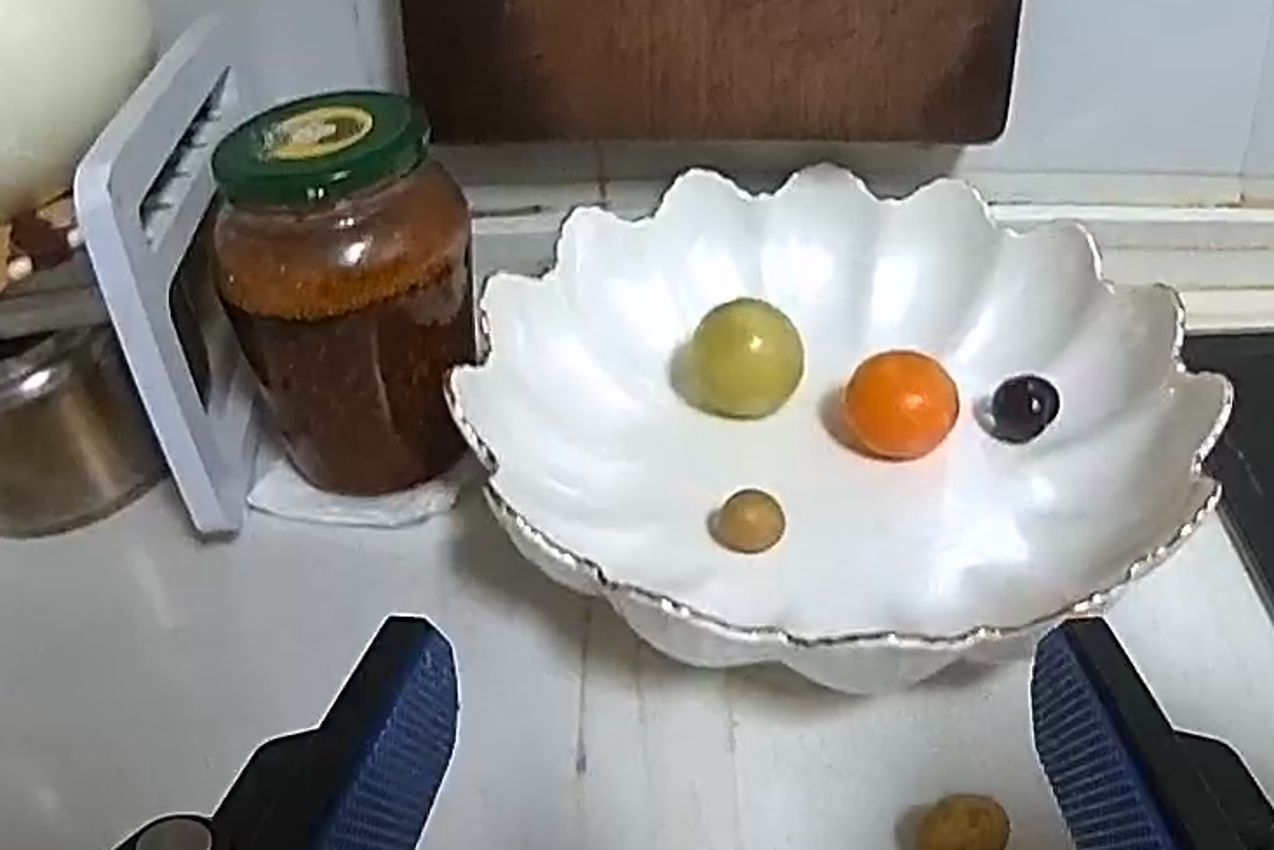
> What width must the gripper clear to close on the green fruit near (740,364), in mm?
48 mm
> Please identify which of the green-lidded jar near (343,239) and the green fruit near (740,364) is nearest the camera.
the green-lidded jar
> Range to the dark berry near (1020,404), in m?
0.428 m
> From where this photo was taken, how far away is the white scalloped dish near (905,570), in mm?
383 mm
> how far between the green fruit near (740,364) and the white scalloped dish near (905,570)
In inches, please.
4.2 in
